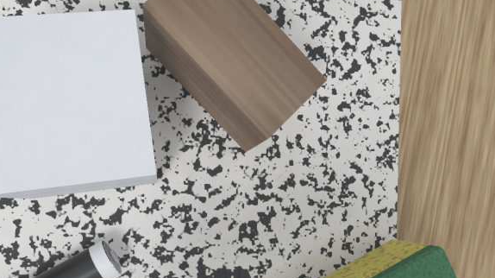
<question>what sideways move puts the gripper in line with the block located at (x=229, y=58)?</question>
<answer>left by 0.1 cm</answer>
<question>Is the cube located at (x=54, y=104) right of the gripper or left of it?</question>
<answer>left</answer>
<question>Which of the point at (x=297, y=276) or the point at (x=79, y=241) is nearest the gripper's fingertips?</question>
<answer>the point at (x=297, y=276)</answer>
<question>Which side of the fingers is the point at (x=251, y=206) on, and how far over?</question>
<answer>right by 0.7 cm</answer>
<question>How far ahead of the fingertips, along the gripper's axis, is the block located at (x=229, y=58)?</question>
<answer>1.5 cm</answer>
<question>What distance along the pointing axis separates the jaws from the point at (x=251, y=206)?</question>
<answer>3.2 cm</answer>
